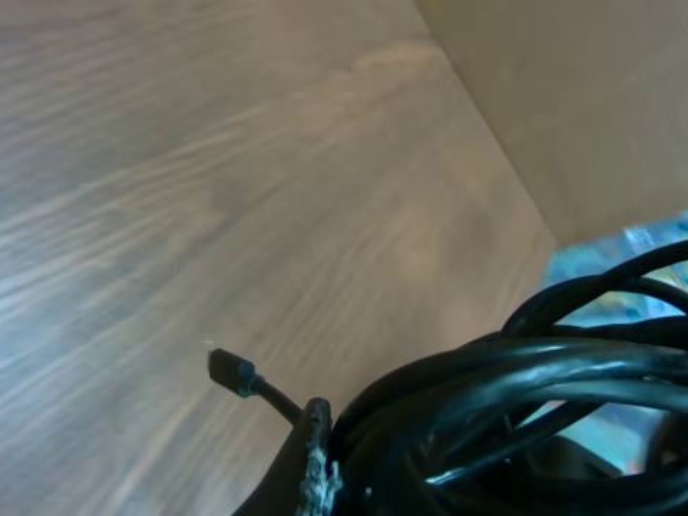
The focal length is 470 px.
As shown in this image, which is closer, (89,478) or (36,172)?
(89,478)

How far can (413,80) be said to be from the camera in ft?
2.161

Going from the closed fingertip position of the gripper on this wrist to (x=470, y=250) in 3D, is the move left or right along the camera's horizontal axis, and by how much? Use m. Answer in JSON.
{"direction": "right", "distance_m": 0.170}

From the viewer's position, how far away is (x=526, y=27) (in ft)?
2.207

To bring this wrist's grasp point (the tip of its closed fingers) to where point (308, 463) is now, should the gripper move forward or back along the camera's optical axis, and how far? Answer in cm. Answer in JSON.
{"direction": "back", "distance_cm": 2.8}

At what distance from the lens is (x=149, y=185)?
356mm

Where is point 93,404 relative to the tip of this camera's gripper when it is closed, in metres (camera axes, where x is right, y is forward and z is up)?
(-0.156, 0.194, -0.057)

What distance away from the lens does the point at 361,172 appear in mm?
524

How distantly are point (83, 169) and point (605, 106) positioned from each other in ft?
2.231

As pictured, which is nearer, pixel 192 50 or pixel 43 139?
pixel 43 139

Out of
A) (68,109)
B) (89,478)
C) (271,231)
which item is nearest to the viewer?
(89,478)

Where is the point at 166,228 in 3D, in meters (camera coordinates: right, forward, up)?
(-0.134, 0.356, 0.022)

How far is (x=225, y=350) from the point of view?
339 mm

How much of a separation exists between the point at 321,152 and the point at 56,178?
252 mm

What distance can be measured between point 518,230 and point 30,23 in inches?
25.58

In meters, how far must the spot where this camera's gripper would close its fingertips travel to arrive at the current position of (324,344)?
0.327

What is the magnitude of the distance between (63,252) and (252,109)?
8.70 inches

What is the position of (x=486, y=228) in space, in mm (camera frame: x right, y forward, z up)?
(206, 668, 42)

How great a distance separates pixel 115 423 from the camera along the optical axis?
294mm

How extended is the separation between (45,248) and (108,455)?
135 millimetres

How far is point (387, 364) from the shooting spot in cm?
46.2

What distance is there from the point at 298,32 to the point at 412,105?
18.7 centimetres

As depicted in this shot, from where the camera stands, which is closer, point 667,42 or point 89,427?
point 89,427

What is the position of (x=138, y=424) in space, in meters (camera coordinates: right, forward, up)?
(-0.133, 0.302, -0.108)

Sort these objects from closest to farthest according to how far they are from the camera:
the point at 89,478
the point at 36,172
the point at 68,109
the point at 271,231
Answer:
the point at 89,478 < the point at 36,172 < the point at 68,109 < the point at 271,231

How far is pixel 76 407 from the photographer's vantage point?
283 mm

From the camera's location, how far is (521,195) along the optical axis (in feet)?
2.550
